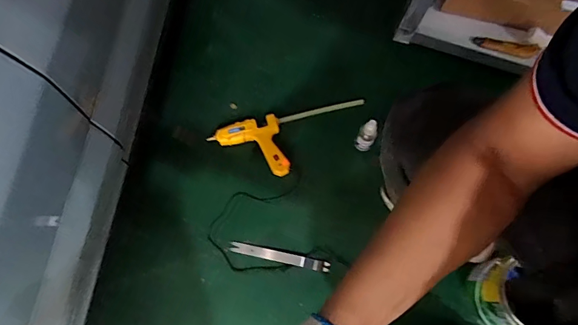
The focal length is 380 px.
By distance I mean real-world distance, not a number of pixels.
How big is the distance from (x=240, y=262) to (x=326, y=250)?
201 millimetres

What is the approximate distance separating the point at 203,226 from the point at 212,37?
22.93 inches

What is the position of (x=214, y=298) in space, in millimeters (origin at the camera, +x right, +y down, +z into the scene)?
(-170, 308, 866)

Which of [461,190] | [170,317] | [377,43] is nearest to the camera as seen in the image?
[461,190]

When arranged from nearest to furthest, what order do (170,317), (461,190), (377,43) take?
1. (461,190)
2. (170,317)
3. (377,43)

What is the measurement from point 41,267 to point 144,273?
48.7 cm

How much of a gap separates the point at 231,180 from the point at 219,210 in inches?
3.00

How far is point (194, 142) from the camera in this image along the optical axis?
934 mm

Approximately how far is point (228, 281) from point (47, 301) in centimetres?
46.7

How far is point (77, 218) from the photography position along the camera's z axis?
486 mm

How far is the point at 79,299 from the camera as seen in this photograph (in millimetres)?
515

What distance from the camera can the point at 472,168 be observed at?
346 millimetres

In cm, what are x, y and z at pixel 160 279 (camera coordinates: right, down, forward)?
(-29.8, 27.1, 88.5)

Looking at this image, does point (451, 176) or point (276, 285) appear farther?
point (276, 285)

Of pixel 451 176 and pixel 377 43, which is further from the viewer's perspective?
pixel 377 43

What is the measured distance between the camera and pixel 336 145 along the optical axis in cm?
99.8

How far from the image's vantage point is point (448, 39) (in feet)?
2.953

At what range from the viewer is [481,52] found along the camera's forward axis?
2.940 ft

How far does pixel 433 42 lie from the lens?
918mm

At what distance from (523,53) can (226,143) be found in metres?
0.731

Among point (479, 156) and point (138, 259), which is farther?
point (138, 259)

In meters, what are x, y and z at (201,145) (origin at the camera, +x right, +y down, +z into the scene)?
(-0.215, -0.041, 0.934)

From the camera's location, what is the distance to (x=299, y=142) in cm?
98.6
